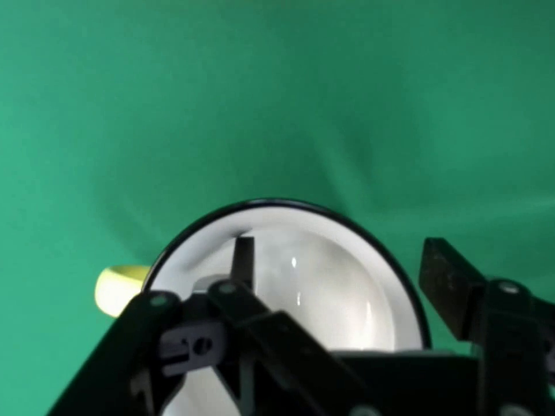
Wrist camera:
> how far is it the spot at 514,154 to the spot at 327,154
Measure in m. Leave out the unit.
0.096
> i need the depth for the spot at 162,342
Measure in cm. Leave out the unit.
10.2
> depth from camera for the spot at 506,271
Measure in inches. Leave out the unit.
9.6
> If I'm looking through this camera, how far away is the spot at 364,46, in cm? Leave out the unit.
19.7
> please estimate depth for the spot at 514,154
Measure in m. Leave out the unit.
0.220
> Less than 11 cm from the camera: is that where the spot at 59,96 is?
no
